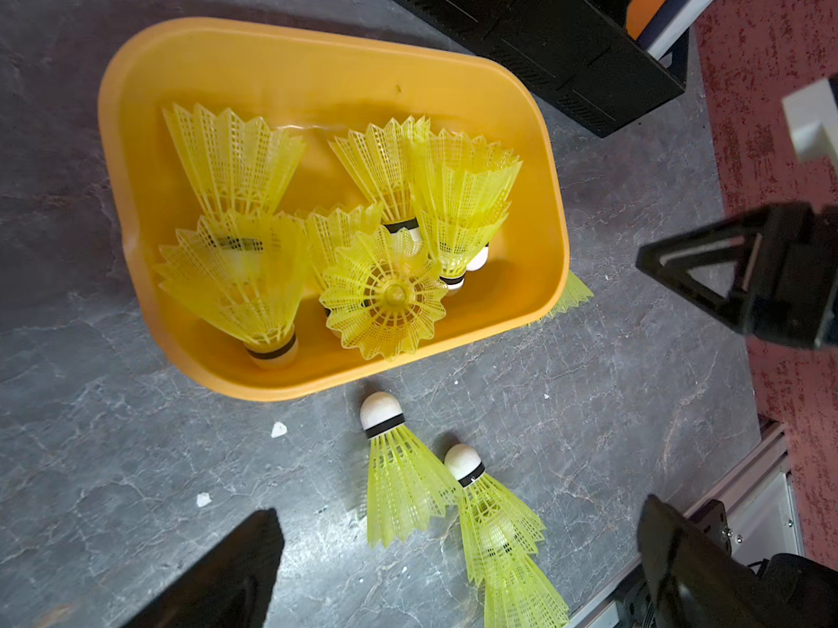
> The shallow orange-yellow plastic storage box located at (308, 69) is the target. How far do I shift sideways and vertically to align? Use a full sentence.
The horizontal and vertical correction to target the shallow orange-yellow plastic storage box located at (308, 69) is 3.3 inches to the left and 4.2 inches up.
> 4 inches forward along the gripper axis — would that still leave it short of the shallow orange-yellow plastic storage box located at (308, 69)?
yes
